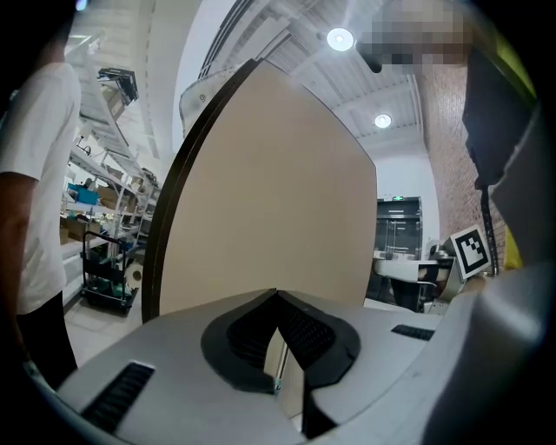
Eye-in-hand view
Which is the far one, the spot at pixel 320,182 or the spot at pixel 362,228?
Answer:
The spot at pixel 362,228 is the more distant one.
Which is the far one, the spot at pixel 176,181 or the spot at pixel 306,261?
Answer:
The spot at pixel 306,261 is the more distant one.
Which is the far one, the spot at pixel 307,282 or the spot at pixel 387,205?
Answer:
The spot at pixel 387,205 is the more distant one.
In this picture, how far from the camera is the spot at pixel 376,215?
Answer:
It's roughly 669 mm from the lens.
